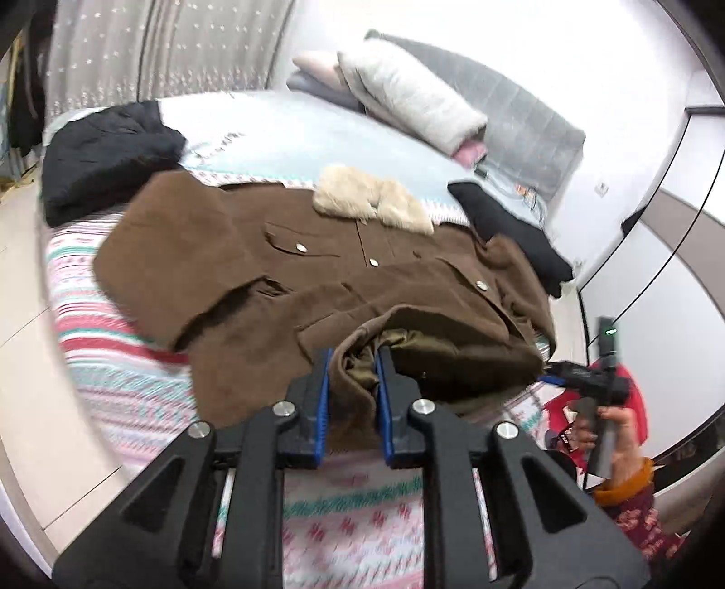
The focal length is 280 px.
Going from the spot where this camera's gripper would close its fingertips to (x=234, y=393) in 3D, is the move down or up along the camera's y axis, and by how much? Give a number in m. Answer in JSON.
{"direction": "down", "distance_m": 0.052}

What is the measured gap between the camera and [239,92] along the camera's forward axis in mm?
1093

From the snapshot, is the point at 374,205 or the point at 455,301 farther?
the point at 374,205

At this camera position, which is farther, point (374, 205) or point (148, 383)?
point (374, 205)

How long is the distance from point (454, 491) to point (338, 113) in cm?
151.3

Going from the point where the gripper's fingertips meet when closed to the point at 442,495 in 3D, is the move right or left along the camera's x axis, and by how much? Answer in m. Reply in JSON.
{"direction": "right", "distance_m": 0.020}

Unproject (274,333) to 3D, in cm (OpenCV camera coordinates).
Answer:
(-7.6, 4.2, 27.1)

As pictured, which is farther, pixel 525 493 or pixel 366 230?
pixel 366 230

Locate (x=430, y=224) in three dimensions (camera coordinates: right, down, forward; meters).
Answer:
(0.163, -0.138, 0.552)

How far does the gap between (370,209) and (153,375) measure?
441mm

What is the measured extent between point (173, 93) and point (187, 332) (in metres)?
2.27

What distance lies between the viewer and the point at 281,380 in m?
0.24

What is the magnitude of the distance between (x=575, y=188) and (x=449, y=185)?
1452 mm

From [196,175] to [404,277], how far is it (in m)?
0.46

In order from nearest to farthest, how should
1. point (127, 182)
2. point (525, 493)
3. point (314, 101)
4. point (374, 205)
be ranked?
point (525, 493)
point (127, 182)
point (374, 205)
point (314, 101)

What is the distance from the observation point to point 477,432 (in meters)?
0.07

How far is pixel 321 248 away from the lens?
1.316 feet

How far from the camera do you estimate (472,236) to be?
59.8 centimetres

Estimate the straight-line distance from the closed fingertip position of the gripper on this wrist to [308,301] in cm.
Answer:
19.1

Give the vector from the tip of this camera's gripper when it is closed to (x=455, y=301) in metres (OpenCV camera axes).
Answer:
(0.102, -0.026, 0.132)

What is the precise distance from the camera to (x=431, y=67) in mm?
1454

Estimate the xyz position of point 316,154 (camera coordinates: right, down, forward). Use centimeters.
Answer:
(-9.8, -38.3, 71.3)

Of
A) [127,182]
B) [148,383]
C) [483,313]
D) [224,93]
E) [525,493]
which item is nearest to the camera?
[525,493]

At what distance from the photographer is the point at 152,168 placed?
13.99 inches

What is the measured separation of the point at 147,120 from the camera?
36.1cm

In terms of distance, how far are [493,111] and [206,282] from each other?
6.596ft

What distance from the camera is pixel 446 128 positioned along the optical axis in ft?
4.09
